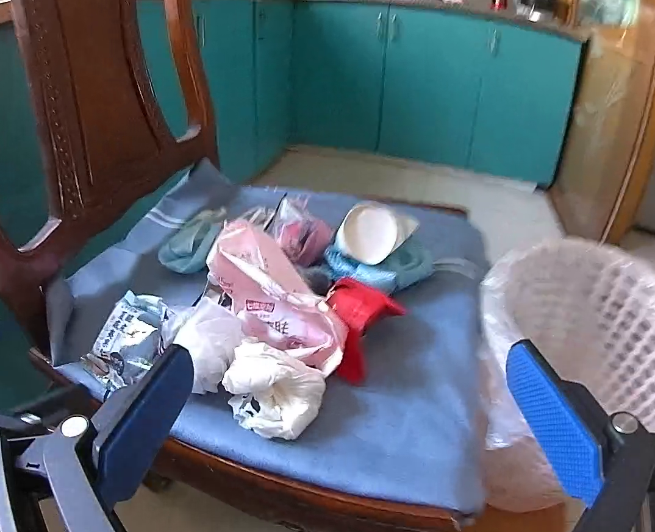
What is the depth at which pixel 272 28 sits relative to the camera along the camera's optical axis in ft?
4.088

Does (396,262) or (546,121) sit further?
(546,121)

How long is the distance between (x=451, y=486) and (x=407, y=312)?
0.568 feet

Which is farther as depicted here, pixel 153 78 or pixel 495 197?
pixel 495 197

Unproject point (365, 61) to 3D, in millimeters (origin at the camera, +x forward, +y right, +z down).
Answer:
(1422, 150, -868)

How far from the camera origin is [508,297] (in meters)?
0.330

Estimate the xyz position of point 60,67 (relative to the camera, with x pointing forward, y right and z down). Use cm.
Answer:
(26.9, -27.8, -19.3)

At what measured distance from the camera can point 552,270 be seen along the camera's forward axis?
1.202 ft

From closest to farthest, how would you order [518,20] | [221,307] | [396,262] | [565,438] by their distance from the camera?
1. [565,438]
2. [221,307]
3. [396,262]
4. [518,20]

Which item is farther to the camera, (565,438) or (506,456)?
(506,456)

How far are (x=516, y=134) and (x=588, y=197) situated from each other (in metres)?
0.476

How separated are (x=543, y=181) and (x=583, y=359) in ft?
4.492

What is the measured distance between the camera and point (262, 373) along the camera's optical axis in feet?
0.783

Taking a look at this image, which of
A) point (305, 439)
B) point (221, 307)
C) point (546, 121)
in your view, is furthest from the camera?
point (546, 121)

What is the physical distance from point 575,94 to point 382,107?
0.886 metres

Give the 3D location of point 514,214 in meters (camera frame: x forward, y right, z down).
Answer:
(1.379, 0.755, -0.202)

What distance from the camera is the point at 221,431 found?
0.800ft

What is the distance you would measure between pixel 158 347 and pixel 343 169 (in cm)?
145.2

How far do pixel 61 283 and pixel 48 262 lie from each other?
0.027 meters

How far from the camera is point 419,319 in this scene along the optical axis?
33.9 cm

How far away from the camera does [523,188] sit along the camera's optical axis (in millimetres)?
1549

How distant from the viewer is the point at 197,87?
0.494 m

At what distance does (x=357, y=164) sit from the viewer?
1656 millimetres
